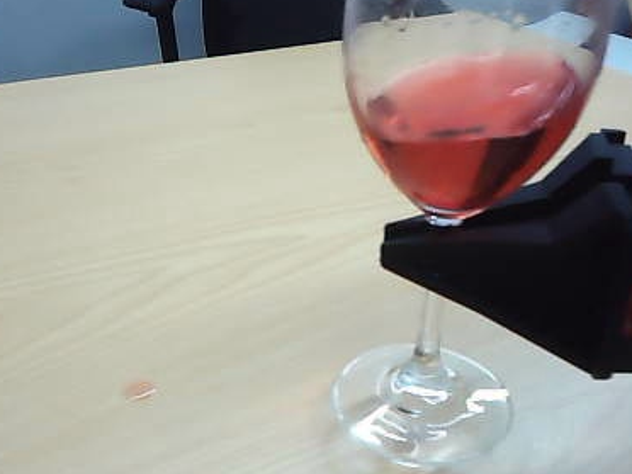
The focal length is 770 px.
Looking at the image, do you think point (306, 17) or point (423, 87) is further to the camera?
point (306, 17)

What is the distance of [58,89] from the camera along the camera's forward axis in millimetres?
711

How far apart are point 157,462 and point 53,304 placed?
133 millimetres

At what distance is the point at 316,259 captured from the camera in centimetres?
45.7

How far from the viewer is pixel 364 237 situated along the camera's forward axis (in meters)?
0.485

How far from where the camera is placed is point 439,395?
1.142 ft

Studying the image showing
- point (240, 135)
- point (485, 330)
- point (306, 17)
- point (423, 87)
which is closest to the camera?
point (423, 87)

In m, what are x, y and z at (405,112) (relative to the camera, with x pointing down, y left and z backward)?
(-0.035, -0.025, -0.224)

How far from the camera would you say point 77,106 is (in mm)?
671

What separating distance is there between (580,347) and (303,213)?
27.7 cm

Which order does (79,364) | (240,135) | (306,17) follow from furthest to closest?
(306,17) > (240,135) > (79,364)

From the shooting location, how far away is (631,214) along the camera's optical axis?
23.6cm

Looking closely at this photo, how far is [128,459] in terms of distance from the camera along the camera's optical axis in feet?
0.994

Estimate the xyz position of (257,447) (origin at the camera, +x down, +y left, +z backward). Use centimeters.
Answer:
(8.7, 2.4, -31.2)

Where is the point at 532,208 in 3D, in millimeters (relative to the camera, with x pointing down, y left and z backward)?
(-10, -75, -271)

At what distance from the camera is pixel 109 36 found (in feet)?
6.720

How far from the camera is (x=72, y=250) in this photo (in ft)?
1.482

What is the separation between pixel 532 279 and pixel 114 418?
0.603 ft

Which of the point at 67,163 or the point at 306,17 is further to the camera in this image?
the point at 306,17

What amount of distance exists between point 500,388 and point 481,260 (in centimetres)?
11.4

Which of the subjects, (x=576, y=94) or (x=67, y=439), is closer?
(x=576, y=94)

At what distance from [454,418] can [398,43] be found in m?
0.181

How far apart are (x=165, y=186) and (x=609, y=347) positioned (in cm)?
35.5
